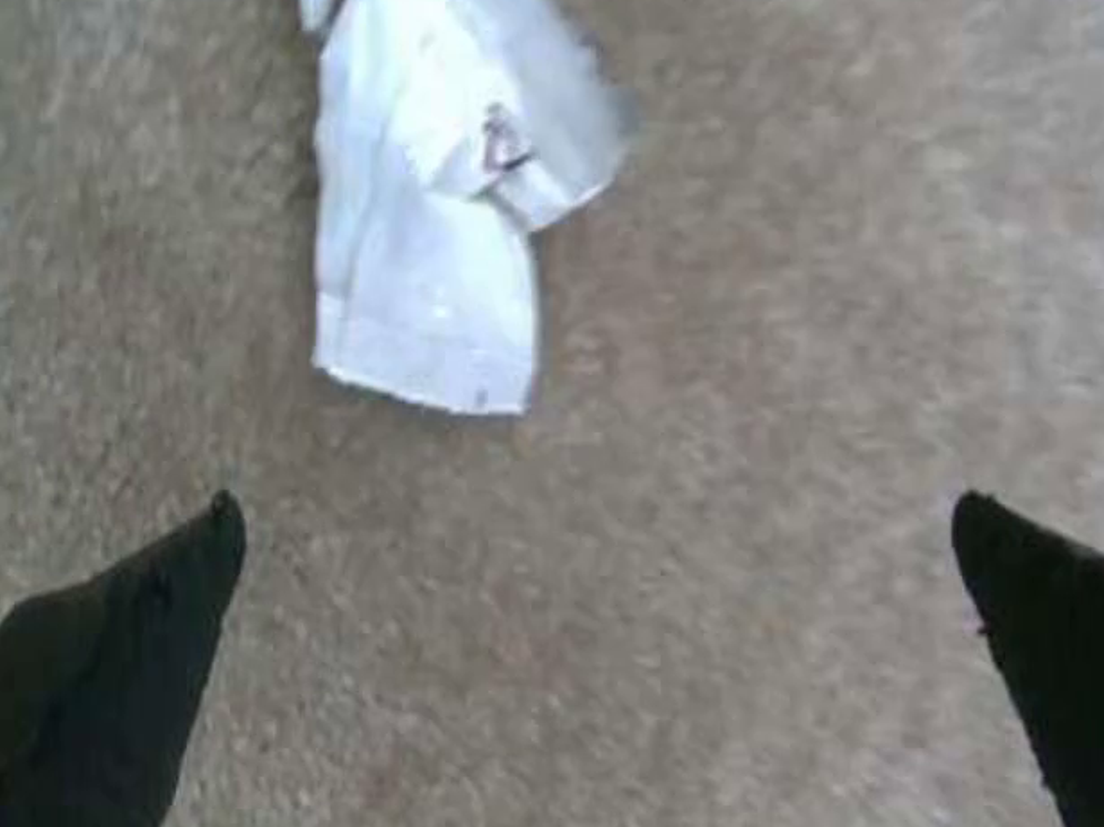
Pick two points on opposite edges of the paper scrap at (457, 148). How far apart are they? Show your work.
Actual size: about 6.3 cm
Opposite edges: (316, 156), (622, 139)
Size in the image = sqrt((622 - 316)^2 + (156 - 139)^2) = 306 px
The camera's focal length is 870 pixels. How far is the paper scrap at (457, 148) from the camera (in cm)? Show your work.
Distance = focal length * actual size / size in the image = 870 * 6.3 / 306 = 17.9 cm
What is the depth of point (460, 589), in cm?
19.8
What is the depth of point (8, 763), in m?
0.072
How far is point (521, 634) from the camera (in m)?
0.202
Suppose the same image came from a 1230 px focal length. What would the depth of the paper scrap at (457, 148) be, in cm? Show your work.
Distance = focal length * actual size / size in the image = 1230 * 6.3 / 306 = 25.3 cm
